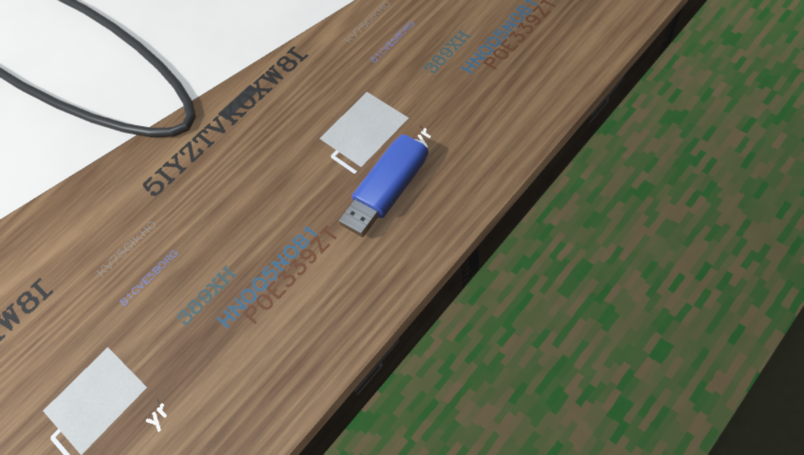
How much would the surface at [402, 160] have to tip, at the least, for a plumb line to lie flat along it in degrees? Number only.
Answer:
89
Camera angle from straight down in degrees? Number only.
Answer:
28
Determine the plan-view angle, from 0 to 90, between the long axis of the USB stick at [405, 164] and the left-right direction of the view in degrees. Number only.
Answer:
56
